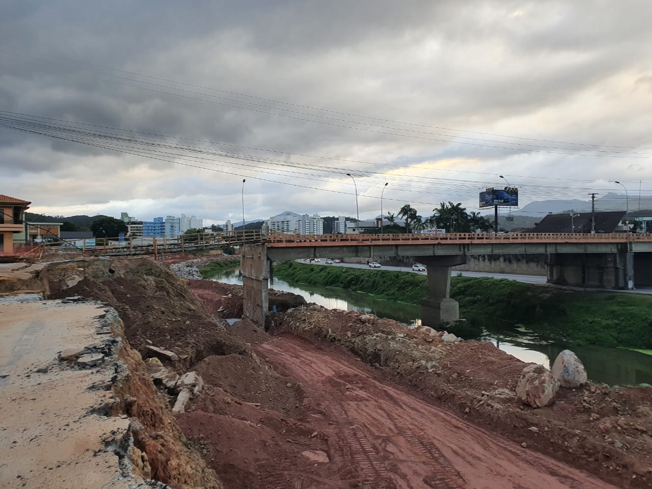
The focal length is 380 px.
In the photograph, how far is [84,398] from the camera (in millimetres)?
5754

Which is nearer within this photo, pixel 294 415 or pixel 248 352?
pixel 294 415

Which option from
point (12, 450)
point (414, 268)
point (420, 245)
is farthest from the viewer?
point (414, 268)

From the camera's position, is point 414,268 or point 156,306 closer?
point 156,306

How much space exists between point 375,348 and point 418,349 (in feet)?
7.87

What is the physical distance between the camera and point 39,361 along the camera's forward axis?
718cm

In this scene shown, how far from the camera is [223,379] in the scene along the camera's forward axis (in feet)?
44.5

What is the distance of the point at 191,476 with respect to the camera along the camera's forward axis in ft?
19.8

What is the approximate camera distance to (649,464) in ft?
34.4

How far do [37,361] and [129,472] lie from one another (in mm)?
4488

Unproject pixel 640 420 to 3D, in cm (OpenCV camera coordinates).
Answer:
(1007, 565, 1214)

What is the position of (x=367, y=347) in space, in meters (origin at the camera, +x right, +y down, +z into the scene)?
(2.38, 5.98, 22.00)

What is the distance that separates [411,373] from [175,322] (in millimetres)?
11171

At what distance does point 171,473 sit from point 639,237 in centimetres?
5861

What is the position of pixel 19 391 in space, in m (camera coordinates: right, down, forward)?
(-4.87, 2.33, 6.02)

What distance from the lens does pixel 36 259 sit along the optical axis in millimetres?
19172

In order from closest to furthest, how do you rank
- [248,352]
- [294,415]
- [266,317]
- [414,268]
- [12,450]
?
[12,450], [294,415], [248,352], [266,317], [414,268]

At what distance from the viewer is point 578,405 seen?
13344mm

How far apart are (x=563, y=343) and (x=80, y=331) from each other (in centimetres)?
3722

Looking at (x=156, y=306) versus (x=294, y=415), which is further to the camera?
(x=156, y=306)

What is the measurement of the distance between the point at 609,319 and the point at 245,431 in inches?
1555

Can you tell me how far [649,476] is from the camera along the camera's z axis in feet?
33.5

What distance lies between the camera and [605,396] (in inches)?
539
